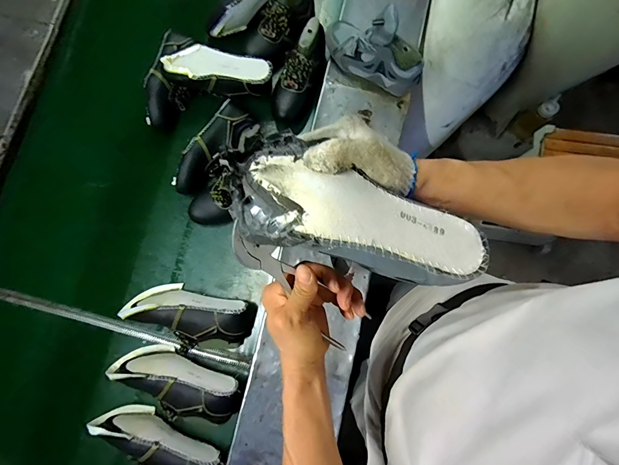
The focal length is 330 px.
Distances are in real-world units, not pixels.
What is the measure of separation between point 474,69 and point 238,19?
26.27 inches

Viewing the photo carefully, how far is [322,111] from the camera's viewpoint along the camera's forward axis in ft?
2.852

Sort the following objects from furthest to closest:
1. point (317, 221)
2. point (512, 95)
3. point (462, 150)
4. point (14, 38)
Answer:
point (462, 150) > point (512, 95) > point (14, 38) > point (317, 221)

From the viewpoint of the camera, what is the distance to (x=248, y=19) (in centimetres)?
89.0

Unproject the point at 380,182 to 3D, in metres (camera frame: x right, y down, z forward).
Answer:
(0.071, -0.050, 0.334)

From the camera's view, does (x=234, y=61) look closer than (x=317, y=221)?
No

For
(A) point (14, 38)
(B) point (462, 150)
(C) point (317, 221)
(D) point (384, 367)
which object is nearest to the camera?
(C) point (317, 221)

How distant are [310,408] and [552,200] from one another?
32.9 centimetres

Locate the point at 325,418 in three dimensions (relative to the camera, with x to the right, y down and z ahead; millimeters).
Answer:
(16, 197, 352)

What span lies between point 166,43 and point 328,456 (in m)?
0.974

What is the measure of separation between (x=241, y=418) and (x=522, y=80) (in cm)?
128.9

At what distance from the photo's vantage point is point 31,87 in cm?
88.6

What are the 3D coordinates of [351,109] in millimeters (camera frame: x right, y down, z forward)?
(111, -321, 865)

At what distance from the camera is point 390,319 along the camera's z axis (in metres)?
0.542

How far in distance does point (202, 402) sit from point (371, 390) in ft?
1.458

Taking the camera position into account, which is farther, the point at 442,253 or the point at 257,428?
the point at 257,428

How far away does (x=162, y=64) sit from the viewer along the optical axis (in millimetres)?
811

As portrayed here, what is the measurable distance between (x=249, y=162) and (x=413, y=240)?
0.579 ft

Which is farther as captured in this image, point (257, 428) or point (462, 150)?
point (462, 150)

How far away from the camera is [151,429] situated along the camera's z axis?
744 millimetres

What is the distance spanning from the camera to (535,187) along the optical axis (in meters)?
0.342

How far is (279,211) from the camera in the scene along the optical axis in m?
0.305

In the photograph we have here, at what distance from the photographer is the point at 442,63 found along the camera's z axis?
0.922m
